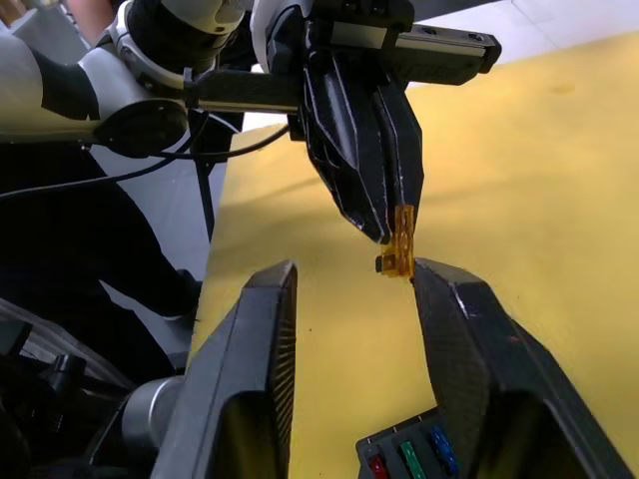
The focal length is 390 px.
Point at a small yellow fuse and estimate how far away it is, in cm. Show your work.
Position in the image: (402, 243)
Endpoints: (394, 275), (399, 204)
Size in pixels = sqrt((399 - 394)^2 + (275 - 204)^2) = 71 px
Real size ≈ 1.8 cm
Depth = focal length * real size / size in pixels = 390 * 1.8 / 71 = 9.9 cm
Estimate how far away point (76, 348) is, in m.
0.697
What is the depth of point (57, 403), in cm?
44.9
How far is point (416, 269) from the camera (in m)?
0.100
